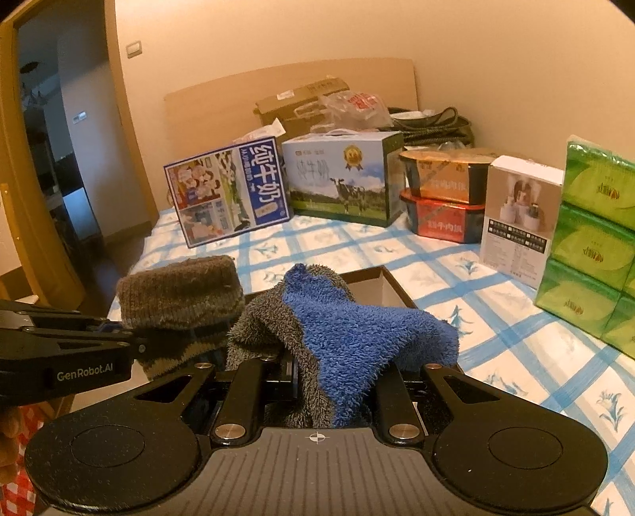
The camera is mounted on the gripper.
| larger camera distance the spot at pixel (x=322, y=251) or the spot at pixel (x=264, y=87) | the spot at pixel (x=264, y=87) |
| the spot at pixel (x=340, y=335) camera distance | 9 centimeters |
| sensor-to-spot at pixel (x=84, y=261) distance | 224 centimeters |
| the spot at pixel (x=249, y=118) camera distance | 126 centimeters |
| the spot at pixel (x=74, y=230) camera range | 229 centimeters |
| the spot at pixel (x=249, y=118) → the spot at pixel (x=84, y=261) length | 226 centimeters |
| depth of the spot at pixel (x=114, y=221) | 240 centimeters |
